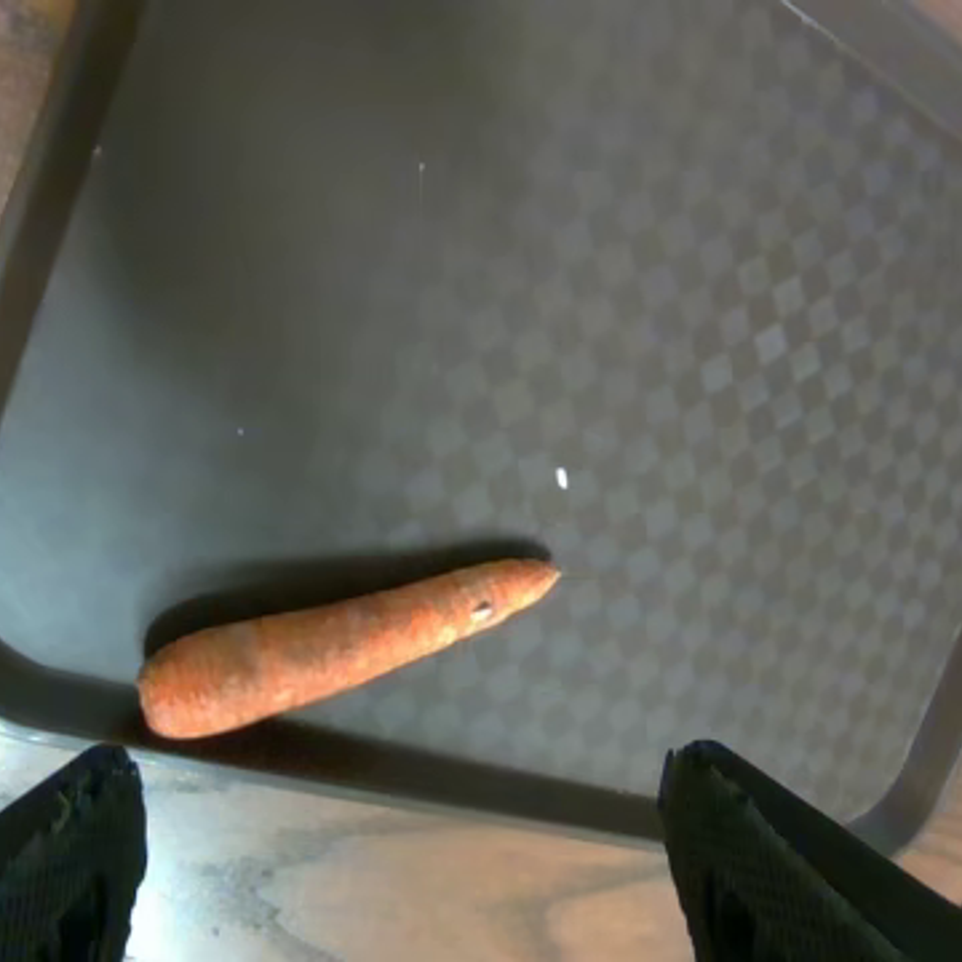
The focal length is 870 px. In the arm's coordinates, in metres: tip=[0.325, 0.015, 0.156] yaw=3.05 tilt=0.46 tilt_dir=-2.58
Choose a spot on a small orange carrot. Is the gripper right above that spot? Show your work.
Small orange carrot: at (249, 669)
Where the gripper would land: (184, 501)
Error right in the picture ≈ 0.012 m
Error up in the picture ≈ -0.042 m
Picture right, in the arm's axes = (cos(yaw), sin(yaw)) = (cos(3.05), sin(3.05)) = (-0.996, 0.091)
Picture up, in the arm's axes = (-sin(yaw), cos(yaw)) = (-0.091, -0.996)
Move = error right * picture right + error up * picture up = 0.012 * (-0.996, 0.091) + (-0.042) * (-0.091, -0.996) = (-0.008, 0.043) m
New position = tip + move = (0.325, 0.015) + (-0.008, 0.043) = (0.317, 0.058) m
Length of the move = sqrt((-0.008)^2 + 0.043^2) = 0.044 m
Lined up (within 0.02 m)? 0.044 >= 0.02, so no
